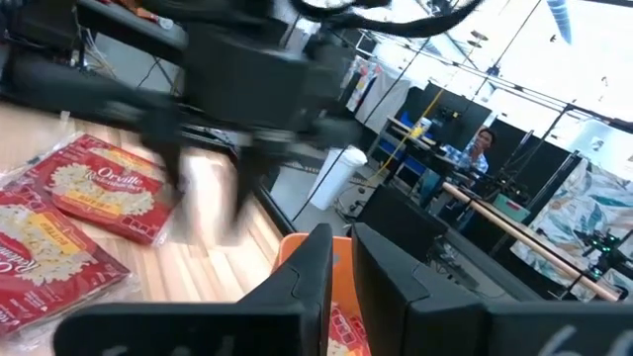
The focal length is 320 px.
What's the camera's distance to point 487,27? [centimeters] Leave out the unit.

412.3

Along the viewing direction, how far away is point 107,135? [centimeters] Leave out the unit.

54.7

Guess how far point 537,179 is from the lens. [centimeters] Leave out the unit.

342.9

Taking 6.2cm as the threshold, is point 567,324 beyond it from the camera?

Nope

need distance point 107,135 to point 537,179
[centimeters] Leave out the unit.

399.5

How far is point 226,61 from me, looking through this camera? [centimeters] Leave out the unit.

16.1

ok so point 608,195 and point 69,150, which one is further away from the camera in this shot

point 608,195

